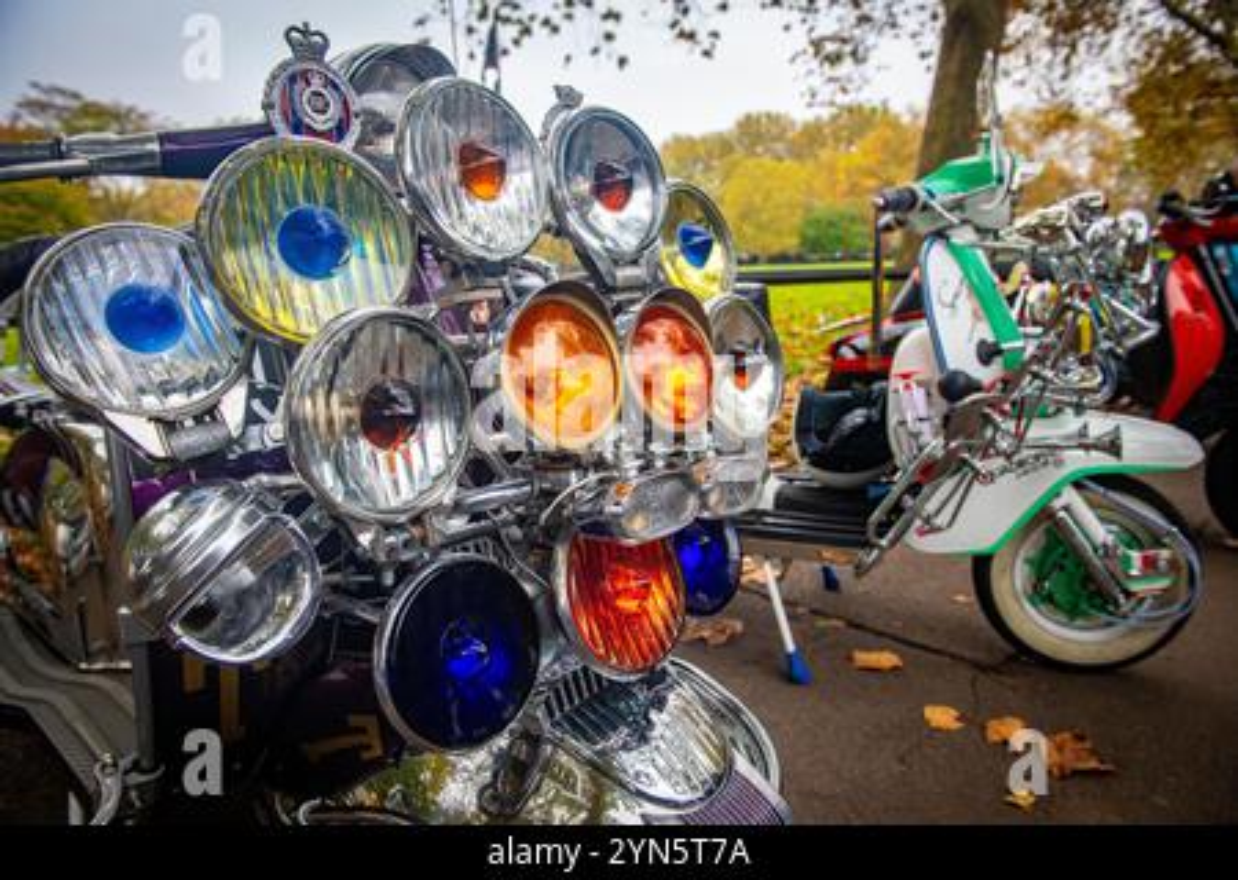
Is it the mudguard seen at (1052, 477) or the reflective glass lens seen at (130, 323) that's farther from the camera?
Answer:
mudguard
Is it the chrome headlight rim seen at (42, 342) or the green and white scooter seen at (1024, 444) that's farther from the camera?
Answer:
green and white scooter
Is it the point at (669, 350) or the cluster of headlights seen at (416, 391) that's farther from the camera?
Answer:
point at (669, 350)
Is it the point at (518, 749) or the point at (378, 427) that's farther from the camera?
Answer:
point at (518, 749)
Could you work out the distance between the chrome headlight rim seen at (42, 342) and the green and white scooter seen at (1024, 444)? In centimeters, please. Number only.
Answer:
136.7
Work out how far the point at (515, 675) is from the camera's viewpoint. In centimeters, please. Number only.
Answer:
73.4
